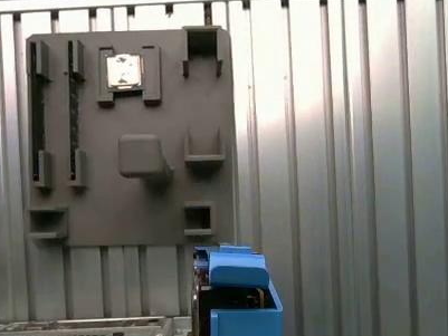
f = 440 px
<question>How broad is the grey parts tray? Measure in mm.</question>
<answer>202 mm, roughly.</answer>
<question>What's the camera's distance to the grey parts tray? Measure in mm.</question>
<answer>Roughly 448 mm from the viewpoint.</answer>
